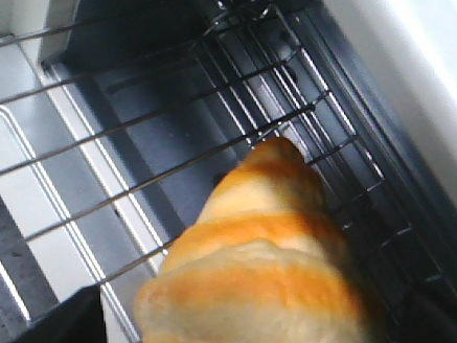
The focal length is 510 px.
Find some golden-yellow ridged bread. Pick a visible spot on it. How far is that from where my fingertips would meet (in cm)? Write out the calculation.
Where the fingertips would meet: pixel (266, 321), depth ≈ 11.7 cm
Golden-yellow ridged bread: pixel (257, 319), depth ≈ 13.6 cm
Ahead = object depth − fingertip depth = 13.6 − 11.7 = 1.9 cm
Right of the fingertips ≈ -0.2 cm
Down from the fingertips ≈ 0.4 cm
Distance = √(ahead² + right² + down²) = √(1.9² + (-0.2)² + 0.4²) = 2.0 cm
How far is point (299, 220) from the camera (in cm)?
15.2
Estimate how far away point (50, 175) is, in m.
0.211
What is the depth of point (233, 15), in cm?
26.5
